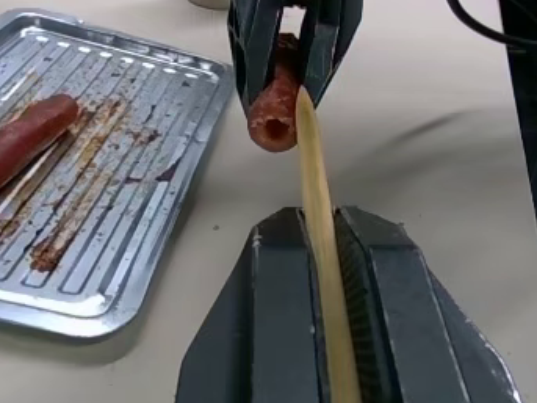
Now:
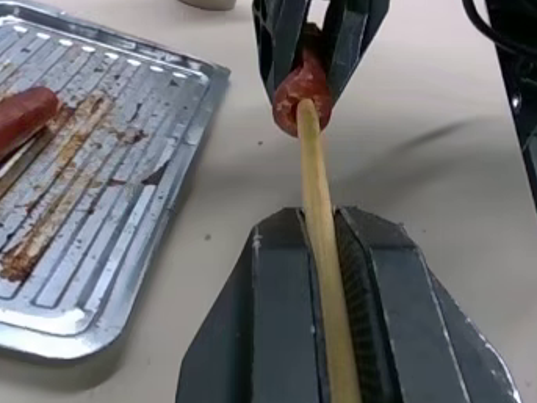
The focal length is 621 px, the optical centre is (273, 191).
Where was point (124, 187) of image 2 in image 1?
[140, 184]
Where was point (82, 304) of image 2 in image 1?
[102, 290]
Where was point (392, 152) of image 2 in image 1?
[393, 142]
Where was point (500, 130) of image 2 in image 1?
[498, 119]
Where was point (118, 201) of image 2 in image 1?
[134, 197]
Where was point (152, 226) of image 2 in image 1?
[164, 219]
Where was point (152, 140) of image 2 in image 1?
[165, 139]
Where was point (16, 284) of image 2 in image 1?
[45, 274]
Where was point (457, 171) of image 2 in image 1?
[456, 157]
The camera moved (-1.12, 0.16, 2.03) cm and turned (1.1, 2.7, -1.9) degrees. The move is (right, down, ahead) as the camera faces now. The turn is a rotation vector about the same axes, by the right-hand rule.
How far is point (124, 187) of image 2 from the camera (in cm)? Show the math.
In image 1: (140, 184)
Lens distortion: small
With the camera's turn undone = (140, 184) rotated by (-1.1, -2.7, 1.9) degrees = (109, 191)
Parallax in x = 109 − 124 = -15 px
Pixels from centre = 109 − 273 = -164 px
Depth = (focal length × move right − pixels from centre × move ahead) ÷ parallax = (621 × (-1.12) − (-164) × 2.03) ÷ (-15) = (-695.52 − (-332.92)) ÷ (-15) = -362.6 ÷ (-15) = 24.2 cm
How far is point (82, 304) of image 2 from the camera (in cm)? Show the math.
In image 1: (102, 290)
Lens distortion: small
With the camera's turn undone = (102, 290) rotated by (-1.1, -2.7, 1.9) degrees = (66, 297)
Parallax in x = 66 − 82 = -16 px
Pixels from centre = 66 − 273 = -207 px
Depth = (focal length × move right − pixels from centre × move ahead) ÷ parallax = (621 × (-1.12) − (-207) × 2.03) ÷ (-16) = (-695.52 − (-420.21)) ÷ (-16) = -275.31 ÷ (-16) = 17.2 cm
